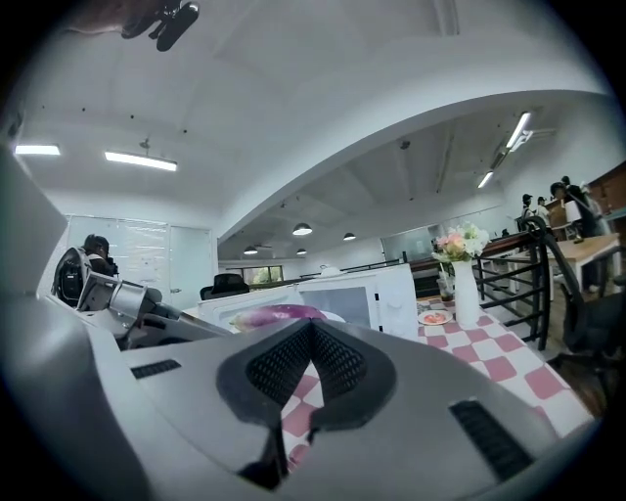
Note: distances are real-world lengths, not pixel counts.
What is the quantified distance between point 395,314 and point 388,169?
3.844m

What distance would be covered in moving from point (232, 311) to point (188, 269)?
10.578 ft

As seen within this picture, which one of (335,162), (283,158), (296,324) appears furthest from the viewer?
(283,158)

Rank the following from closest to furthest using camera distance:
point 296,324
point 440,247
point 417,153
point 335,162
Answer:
1. point 296,324
2. point 440,247
3. point 335,162
4. point 417,153

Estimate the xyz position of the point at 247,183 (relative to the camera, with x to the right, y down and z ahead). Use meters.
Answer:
(-1.174, -1.141, 2.404)

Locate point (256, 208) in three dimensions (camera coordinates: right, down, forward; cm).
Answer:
(-89.4, -60.2, 220.6)

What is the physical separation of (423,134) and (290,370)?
367.1 centimetres

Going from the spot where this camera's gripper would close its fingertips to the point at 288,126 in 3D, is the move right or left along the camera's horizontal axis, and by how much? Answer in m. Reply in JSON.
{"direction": "left", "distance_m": 0.359}

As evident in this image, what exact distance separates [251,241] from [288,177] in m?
4.014

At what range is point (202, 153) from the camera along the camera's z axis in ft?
6.643

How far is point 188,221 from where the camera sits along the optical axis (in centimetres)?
262.6

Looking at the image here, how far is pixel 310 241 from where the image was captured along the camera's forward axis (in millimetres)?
5596

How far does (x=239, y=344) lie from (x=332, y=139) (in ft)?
5.868

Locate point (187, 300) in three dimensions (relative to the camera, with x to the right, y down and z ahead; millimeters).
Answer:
(-2571, 1098, 2374)

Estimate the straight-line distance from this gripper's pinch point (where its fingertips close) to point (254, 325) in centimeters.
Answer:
11.1

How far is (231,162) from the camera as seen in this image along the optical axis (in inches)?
93.46

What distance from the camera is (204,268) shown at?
110.26 inches

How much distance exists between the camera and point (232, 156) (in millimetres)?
2237

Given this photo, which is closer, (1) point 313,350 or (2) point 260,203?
(1) point 313,350

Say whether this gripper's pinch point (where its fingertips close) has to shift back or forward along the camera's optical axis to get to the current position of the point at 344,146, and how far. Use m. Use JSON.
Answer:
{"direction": "forward", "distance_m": 1.159}

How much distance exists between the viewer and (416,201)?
4345 mm

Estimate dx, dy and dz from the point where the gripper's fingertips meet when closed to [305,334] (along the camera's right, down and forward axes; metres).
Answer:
(0.002, 0.007, -0.013)

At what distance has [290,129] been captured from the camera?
5.780 ft

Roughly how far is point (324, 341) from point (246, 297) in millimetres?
421

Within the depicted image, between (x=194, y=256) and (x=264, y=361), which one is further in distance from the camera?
(x=194, y=256)

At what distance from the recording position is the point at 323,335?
0.088 meters

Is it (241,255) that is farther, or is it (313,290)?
(241,255)
